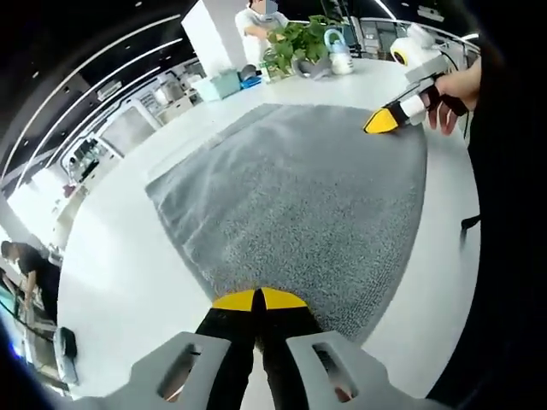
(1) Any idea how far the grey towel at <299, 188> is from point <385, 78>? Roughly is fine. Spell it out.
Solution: Sixty-seven centimetres.
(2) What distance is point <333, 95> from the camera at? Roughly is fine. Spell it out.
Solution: Thirty-five centimetres.
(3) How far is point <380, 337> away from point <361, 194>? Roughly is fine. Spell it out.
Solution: Twelve centimetres.
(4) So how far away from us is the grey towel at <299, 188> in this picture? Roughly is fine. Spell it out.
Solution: Seventeen centimetres.
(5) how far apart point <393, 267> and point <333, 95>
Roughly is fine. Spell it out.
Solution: Forty-one centimetres.
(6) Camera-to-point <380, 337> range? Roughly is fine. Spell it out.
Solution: Seven centimetres.
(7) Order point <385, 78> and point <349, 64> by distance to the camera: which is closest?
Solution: Point <385, 78>.
